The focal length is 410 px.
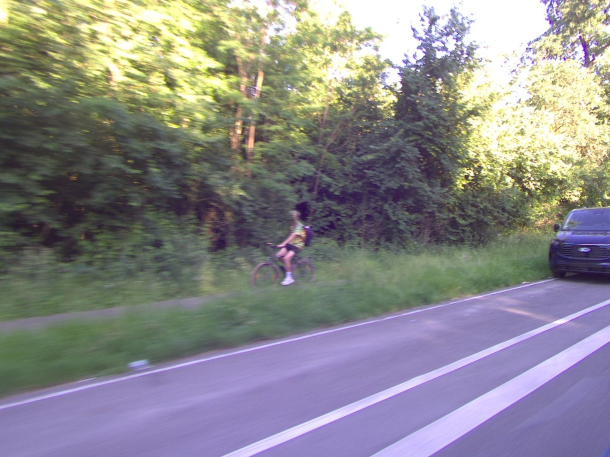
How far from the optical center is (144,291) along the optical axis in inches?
326

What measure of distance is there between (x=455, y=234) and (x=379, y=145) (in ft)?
23.8

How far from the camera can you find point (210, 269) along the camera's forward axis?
10.1m

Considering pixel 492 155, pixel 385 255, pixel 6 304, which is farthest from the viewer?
pixel 492 155

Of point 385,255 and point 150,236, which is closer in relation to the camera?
point 150,236

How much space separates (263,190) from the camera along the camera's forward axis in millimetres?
13004

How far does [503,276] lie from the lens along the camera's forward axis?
9.91m

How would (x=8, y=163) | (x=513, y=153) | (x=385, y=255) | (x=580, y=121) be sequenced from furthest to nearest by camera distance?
1. (x=580, y=121)
2. (x=513, y=153)
3. (x=385, y=255)
4. (x=8, y=163)

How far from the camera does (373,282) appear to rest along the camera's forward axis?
26.8 ft

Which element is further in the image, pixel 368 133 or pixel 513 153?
pixel 513 153

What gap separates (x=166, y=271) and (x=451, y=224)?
516 inches

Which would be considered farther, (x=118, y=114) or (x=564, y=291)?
(x=564, y=291)

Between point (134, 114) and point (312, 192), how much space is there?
9506mm

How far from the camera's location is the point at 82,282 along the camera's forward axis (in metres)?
8.33

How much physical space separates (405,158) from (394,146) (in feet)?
2.21

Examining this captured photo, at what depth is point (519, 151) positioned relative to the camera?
20157mm

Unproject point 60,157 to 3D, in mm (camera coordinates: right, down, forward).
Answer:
(-4756, -1340, 8046)

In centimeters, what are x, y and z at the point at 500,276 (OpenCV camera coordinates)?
(475, 111, 985)

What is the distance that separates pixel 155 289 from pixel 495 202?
16.2m

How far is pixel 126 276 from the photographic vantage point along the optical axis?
8.64 metres

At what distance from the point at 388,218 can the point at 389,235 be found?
99cm

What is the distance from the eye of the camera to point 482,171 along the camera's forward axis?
56.2 feet

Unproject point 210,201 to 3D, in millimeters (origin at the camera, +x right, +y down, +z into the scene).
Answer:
(-2801, -772, 12215)
